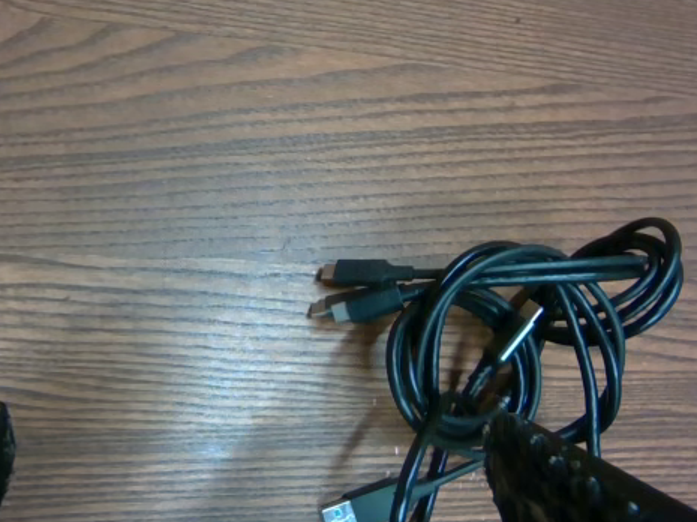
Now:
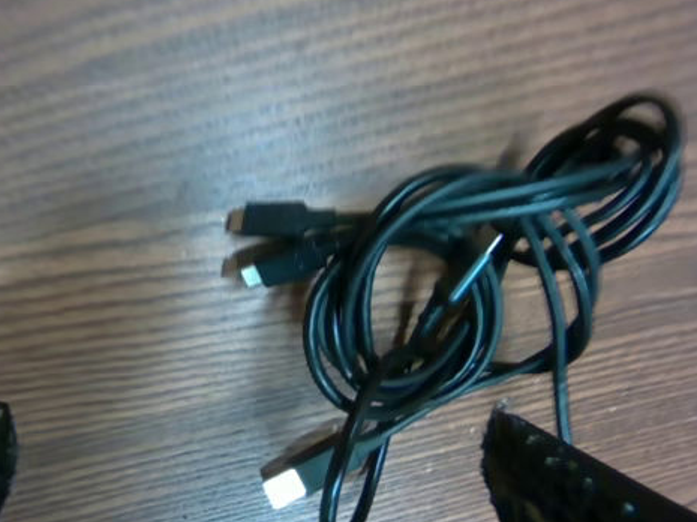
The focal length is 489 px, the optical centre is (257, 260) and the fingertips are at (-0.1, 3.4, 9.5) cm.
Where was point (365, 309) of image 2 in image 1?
[435, 350]
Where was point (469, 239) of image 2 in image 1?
[515, 311]
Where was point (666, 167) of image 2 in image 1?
[670, 266]
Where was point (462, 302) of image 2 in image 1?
[508, 365]
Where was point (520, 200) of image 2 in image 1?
[562, 270]
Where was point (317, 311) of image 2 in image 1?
[397, 346]
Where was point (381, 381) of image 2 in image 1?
[442, 415]
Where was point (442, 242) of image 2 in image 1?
[493, 313]
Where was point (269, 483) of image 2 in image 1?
[326, 512]
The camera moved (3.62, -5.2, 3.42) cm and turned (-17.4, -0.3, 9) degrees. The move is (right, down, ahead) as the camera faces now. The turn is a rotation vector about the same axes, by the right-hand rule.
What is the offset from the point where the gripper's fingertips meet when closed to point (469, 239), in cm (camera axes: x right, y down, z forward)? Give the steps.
Same point in image 1: (515, 311)
Lens distortion: small
Without the rotation = (515, 311) rotated by (17.4, 0.3, -9) degrees = (519, 118)
Shift in y = 118 - 239 = -121 px
Pixels from centre = 118 - 260 = -142 px
Depth = (focal length * move down - pixels from centre * move ahead) / shift = (489 * (-5.2) - (-142) * 3.42) / (-121) = (-2542.8 - (-485.64)) / (-121) = -2057.16 / (-121) = 17.0 cm
Right of the camera = (x - centre x) * depth / focal length = (469 - 257) * 17.0 / 489 = 7.4 cm
Down from the camera = (y - centre y) * depth / focal length = (239 - 260) * 17.0 / 489 = -0.7 cm
From the fingertips = (right, down, depth) - fingertips = (7.4, -0.7, 17.0) - (-0.1, 3.4, 9.5) = (7.5, -4.1, 7.5) cm
Would the fingertips close on that exact spot? no
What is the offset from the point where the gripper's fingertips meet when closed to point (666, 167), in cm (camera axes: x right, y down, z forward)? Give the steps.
Same point in image 1: (670, 266)
Lens distortion: small
Without the rotation = (670, 266) rotated by (17.4, 0.3, -9) degrees = (685, 42)
Shift in y = 42 - 167 = -125 px
Pixels from centre = 42 - 260 = -218 px
Depth = (focal length * move down - pixels from centre * move ahead) / shift = (489 * (-5.2) - (-218) * 3.42) / (-125) = (-2542.8 - (-745.56)) / (-125) = -1797.24 / (-125) = 14.4 cm
Right of the camera: about 12.2 cm
Down from the camera: about -2.8 cm
From the fingertips = (right, down, depth) - fingertips = (12.2, -2.8, 14.4) - (-0.1, 3.4, 9.5) = (12.3, -6.2, 4.9) cm
Would the fingertips close on that exact spot? no
